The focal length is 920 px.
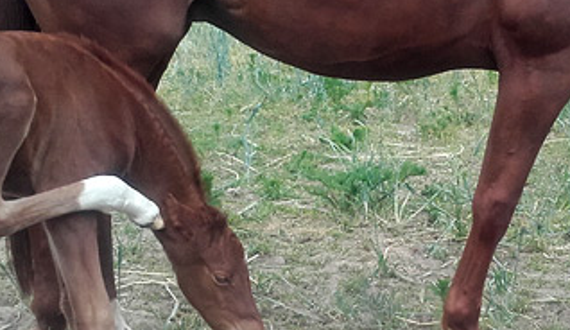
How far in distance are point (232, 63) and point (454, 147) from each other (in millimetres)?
2901

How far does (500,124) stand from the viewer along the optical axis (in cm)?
324

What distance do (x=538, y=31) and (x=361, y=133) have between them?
7.36 ft

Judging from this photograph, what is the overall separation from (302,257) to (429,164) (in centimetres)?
150

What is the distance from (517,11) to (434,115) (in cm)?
349

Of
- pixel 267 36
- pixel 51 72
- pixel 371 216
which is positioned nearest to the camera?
pixel 51 72

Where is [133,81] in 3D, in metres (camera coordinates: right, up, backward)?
(-0.48, 0.27, -3.03)

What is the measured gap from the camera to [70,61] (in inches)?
114

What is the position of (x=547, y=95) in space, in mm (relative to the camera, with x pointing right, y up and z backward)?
(922, 243, -3151)

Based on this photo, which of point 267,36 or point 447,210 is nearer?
point 267,36

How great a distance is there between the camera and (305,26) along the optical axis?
3303 millimetres

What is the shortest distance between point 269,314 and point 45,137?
1517 millimetres

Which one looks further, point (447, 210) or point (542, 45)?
point (447, 210)

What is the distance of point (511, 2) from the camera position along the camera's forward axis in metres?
3.09

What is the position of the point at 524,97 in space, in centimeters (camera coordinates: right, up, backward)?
(84, 24, -317)

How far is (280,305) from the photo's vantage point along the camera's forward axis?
13.3ft

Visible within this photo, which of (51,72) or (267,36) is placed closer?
(51,72)

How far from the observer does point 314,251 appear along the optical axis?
4.60 metres

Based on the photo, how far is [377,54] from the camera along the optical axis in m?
3.35

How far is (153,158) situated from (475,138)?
3.52 metres

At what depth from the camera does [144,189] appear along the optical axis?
10.1ft

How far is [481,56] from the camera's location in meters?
3.35

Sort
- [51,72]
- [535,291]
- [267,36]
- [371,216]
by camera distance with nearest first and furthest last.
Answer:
1. [51,72]
2. [267,36]
3. [535,291]
4. [371,216]
